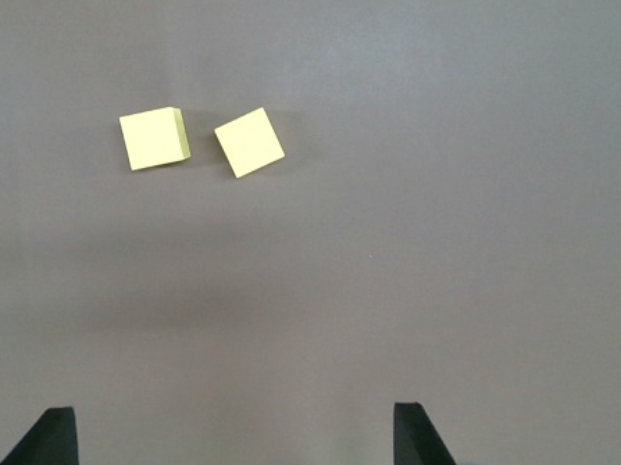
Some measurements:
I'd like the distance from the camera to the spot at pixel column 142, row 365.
71cm.

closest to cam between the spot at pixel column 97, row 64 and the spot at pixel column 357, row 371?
The spot at pixel column 97, row 64.

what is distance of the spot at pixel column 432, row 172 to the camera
68cm.

